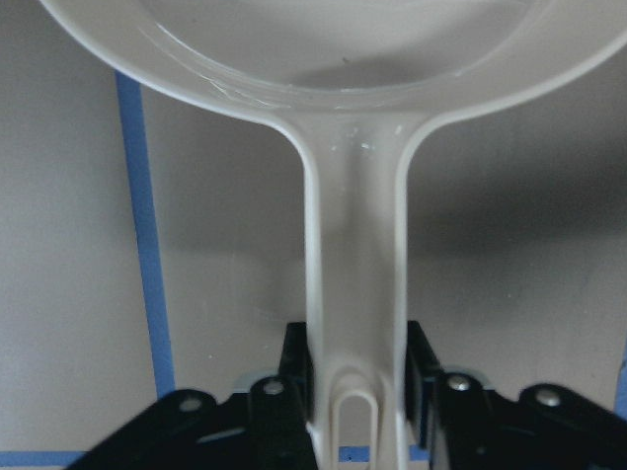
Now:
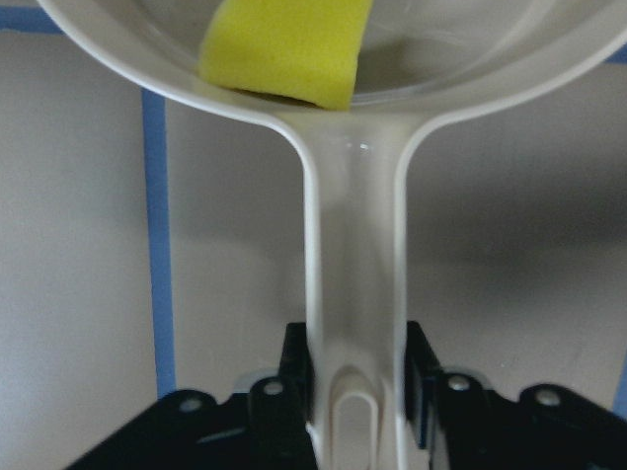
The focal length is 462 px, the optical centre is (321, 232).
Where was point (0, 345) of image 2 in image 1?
out of view
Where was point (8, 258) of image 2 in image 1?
out of view
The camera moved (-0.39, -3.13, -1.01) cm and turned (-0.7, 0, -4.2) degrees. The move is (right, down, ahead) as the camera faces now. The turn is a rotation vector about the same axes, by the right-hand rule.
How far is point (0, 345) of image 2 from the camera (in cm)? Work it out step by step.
Match in image 1: out of view, so can't triangulate
Estimated depth ≈ 23.5 cm
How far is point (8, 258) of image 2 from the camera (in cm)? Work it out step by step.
Match in image 1: out of view, so can't triangulate
Estimated depth ≈ 22.2 cm
